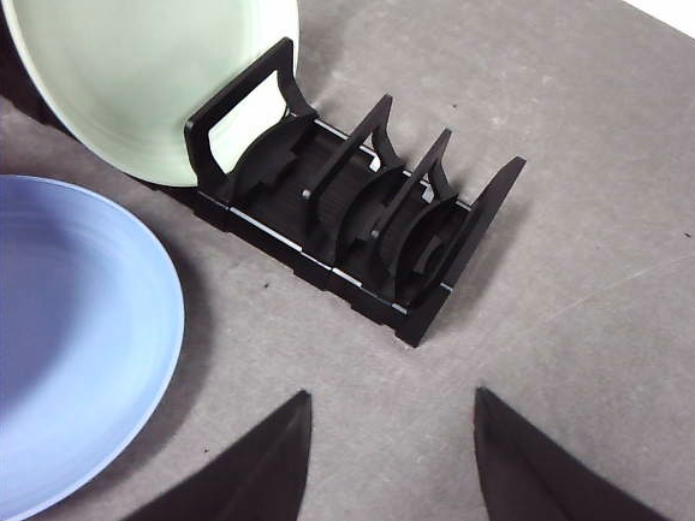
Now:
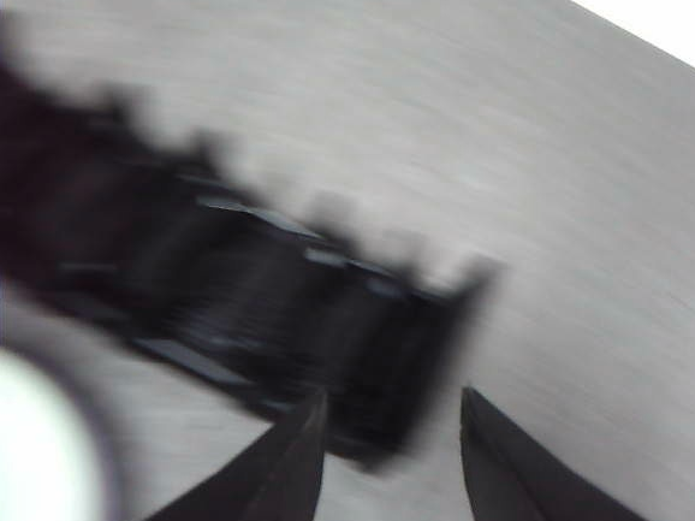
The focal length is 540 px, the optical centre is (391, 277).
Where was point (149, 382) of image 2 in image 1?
[219, 245]
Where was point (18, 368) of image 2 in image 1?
[120, 210]
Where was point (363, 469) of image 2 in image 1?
[395, 331]
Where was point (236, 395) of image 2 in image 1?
[291, 257]
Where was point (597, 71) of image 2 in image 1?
[616, 43]
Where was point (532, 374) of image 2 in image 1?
[546, 277]
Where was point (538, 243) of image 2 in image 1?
[556, 175]
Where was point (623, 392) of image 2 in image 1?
[628, 300]
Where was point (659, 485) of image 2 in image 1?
[658, 376]
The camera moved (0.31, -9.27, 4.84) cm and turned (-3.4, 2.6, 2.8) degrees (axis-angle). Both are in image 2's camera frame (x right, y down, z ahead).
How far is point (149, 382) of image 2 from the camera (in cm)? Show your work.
Same point in image 1: (219, 245)
Lens distortion: small
Without the rotation = (219, 245) rotated by (3.4, -2.6, -2.8) degrees = (188, 221)
Parallax in y = 221 - 382 = -161 px
Pixels from centre = 221 - 277 = -56 px
Depth = (focal length * move down - pixels from centre * move ahead) / parallax = (540 * (-9.27) - (-56) * 4.84) / (-161) = (-5005.8 - (-271.04)) / (-161) = -4734.76 / (-161) = 29.4 cm
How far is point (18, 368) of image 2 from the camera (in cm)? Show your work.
Same point in image 1: (120, 210)
Lens distortion: small
Without the rotation = (120, 210) rotated by (3.4, -2.6, -2.8) degrees = (82, 190)
Parallax in y = 190 - 368 = -178 px
Pixels from centre = 190 - 277 = -87 px
Depth = (focal length * move down - pixels from centre * move ahead) / parallax = (540 * (-9.27) - (-87) * 4.84) / (-178) = (-5005.8 - (-421.08)) / (-178) = -4584.72 / (-178) = 25.8 cm
